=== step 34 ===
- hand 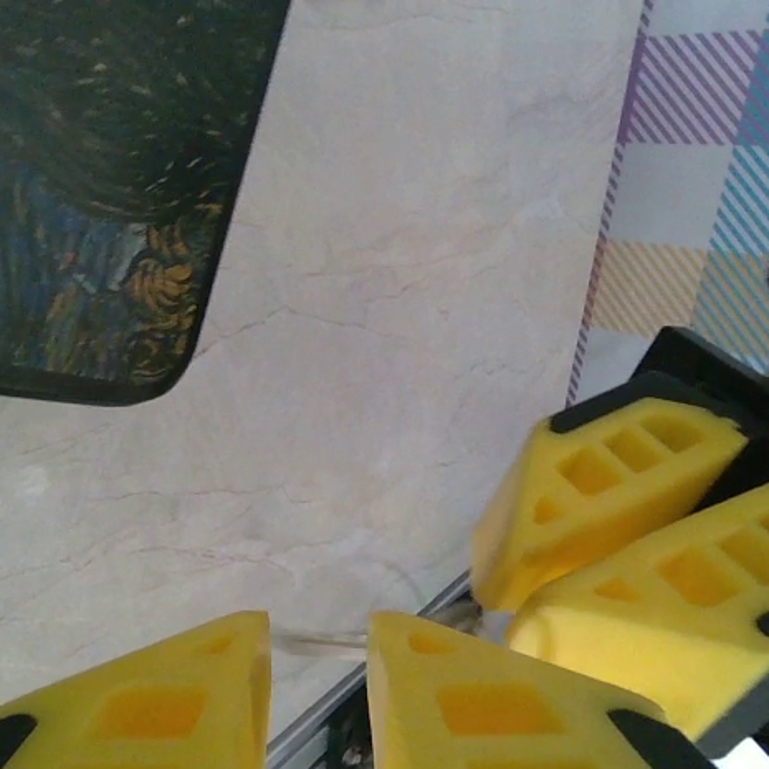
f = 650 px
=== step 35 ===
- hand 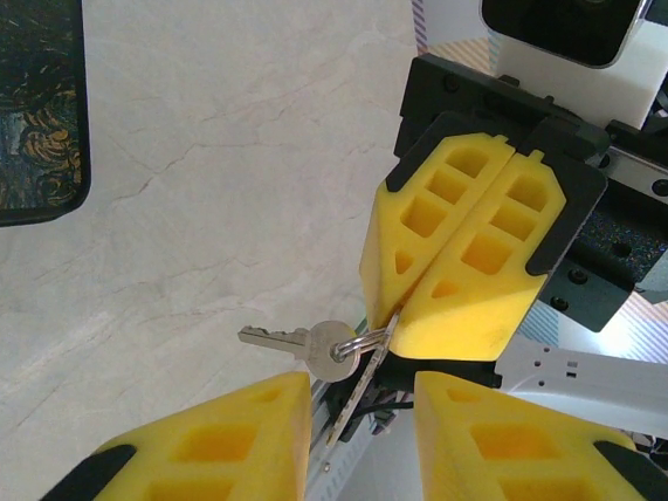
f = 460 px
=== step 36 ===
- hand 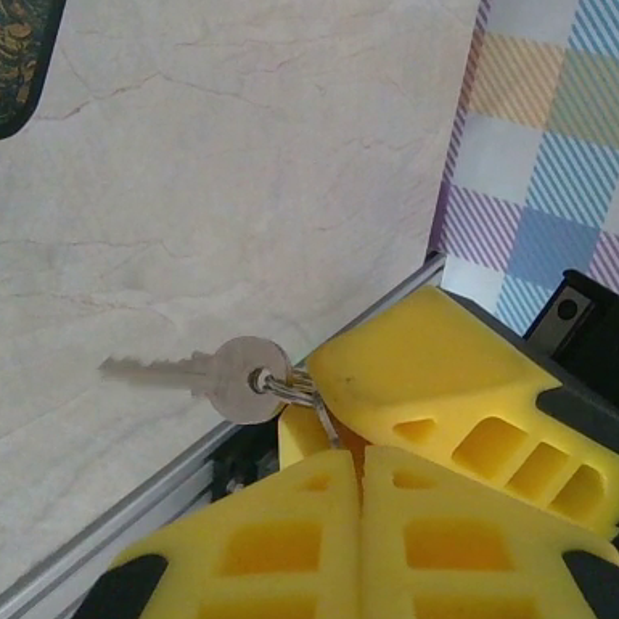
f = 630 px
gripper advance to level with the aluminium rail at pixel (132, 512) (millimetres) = 205
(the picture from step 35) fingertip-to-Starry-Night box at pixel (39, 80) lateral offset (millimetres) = 99 to the left
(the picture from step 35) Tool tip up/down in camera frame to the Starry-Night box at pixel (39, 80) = up
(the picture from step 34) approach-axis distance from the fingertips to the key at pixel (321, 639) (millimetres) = 199
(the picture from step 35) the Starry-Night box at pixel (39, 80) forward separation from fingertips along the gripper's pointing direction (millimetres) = 76
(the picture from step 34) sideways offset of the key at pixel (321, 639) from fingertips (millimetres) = 4 to the right
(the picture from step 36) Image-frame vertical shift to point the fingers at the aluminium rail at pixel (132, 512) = down
